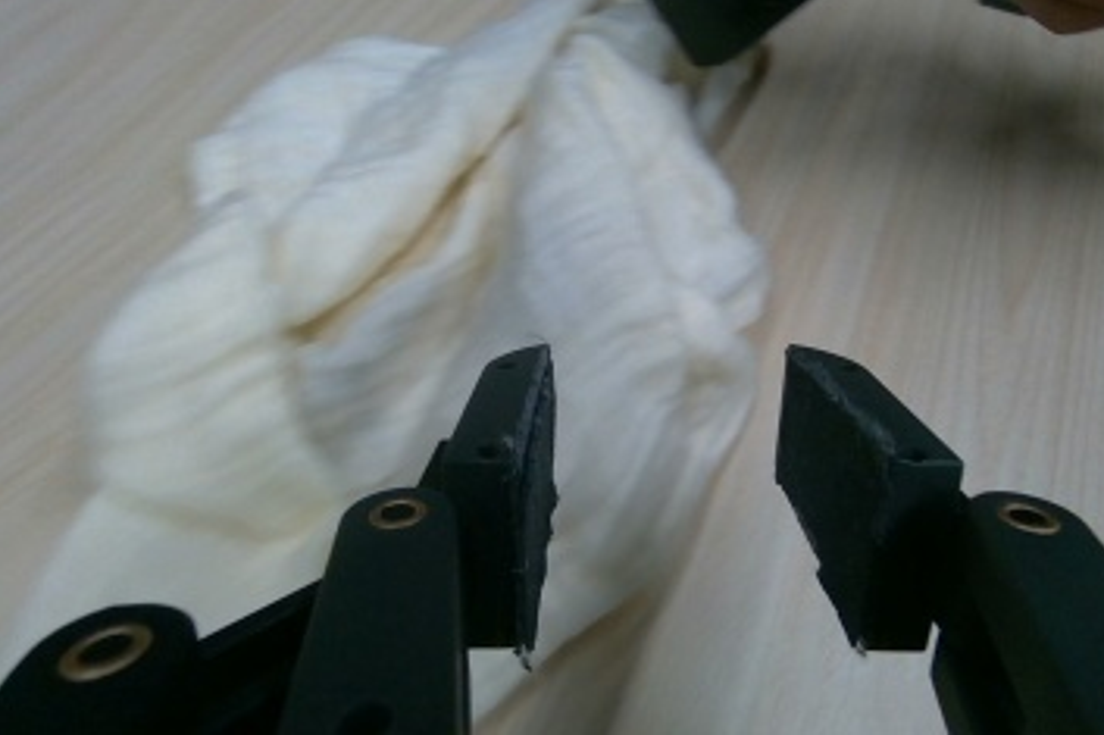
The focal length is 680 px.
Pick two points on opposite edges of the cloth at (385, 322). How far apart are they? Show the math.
Real span ≈ 13.9 cm
Edge pixels: (111, 319), (752, 327)
Apparent span = √((752 − 111)² + (327 − 319)²) = 641 px
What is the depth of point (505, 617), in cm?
7.5
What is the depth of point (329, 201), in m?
0.16
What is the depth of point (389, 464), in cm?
14.7
